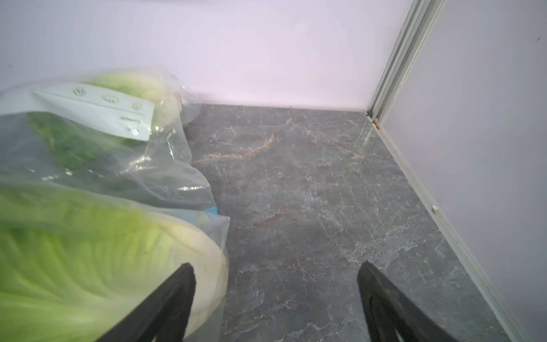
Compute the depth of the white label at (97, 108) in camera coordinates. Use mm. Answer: approximately 213 millimetres
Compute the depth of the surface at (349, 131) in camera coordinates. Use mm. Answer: approximately 394 millimetres
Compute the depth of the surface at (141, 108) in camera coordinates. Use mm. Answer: approximately 239 millimetres
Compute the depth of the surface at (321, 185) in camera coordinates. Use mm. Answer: approximately 292 millimetres
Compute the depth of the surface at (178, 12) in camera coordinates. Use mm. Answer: approximately 335 millimetres
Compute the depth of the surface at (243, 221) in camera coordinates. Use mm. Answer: approximately 243 millimetres
